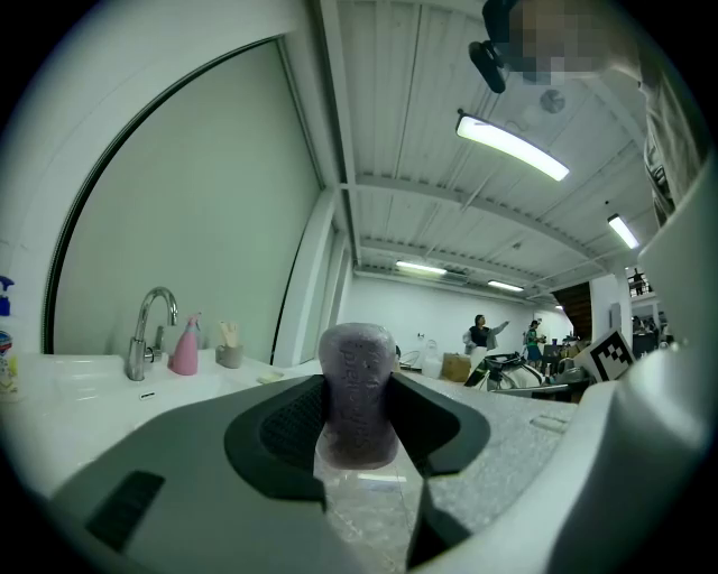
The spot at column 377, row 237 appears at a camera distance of twelve feet.
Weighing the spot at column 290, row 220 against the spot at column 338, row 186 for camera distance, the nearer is the spot at column 290, row 220.
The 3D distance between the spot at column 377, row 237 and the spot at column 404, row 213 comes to three feet.
